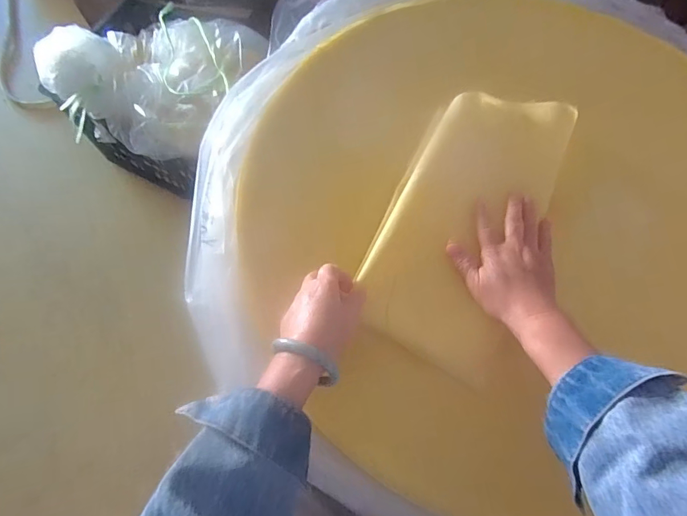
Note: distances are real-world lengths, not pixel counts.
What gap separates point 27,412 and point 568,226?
1.323m

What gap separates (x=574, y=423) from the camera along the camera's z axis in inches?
13.02

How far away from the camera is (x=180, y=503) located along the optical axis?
30.1 centimetres

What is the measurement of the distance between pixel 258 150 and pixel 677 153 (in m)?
0.581

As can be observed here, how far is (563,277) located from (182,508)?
2.354ft

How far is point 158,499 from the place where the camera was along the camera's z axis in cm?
30.7

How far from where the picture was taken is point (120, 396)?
1.240 metres

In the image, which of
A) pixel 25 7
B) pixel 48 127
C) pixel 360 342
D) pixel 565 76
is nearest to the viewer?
pixel 360 342

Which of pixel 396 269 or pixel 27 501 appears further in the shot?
pixel 27 501

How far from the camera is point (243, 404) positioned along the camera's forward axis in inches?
13.12

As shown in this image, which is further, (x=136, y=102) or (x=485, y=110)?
(x=136, y=102)

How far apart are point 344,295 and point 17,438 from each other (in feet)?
3.576

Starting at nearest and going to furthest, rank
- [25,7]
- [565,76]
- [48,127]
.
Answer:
[565,76] → [48,127] → [25,7]

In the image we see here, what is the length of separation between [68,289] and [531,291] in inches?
44.91

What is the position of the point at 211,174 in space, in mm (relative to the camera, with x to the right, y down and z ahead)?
(-162, -101, 509)

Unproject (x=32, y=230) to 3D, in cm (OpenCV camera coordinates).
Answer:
(-79.0, -6.9, 105.6)

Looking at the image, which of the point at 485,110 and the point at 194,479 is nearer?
the point at 194,479

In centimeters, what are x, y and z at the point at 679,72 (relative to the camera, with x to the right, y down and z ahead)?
(45.6, -25.0, 56.4)

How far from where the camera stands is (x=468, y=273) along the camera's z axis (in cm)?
44.3

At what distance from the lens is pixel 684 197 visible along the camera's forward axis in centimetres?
58.7

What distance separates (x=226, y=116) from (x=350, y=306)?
0.303m

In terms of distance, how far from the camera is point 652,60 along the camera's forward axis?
0.582 metres

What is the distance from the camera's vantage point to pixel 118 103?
2.656 ft
